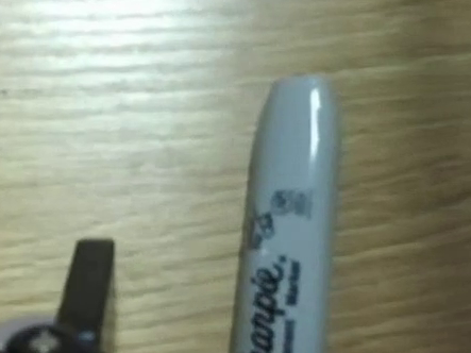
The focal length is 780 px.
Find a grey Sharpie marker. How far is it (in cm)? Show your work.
Pixel: (284, 263)
Endpoints: (241, 257), (330, 263)
Span in pixels = sqrt((330 - 241)^2 + (263 - 257)^2) = 89 px
Actual span: about 1.9 cm
Depth = focal length * actual span / span in pixels = 780 * 1.9 / 89 = 16.7 cm
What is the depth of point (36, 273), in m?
0.17
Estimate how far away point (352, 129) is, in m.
0.18
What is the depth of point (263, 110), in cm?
17.5
